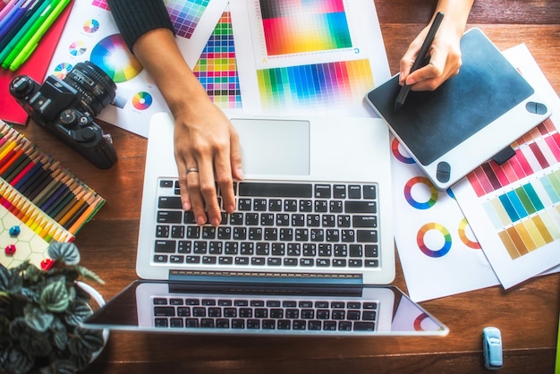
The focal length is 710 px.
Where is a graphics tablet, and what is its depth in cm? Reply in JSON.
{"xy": [462, 113], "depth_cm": 87.9}
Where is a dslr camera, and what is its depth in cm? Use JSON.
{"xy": [72, 108], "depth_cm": 81.2}
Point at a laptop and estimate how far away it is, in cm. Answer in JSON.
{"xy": [273, 239], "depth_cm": 81.8}
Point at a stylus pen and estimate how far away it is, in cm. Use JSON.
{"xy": [420, 59], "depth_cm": 85.5}
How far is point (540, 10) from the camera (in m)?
0.94
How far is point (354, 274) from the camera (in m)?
0.81
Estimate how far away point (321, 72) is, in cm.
90.9
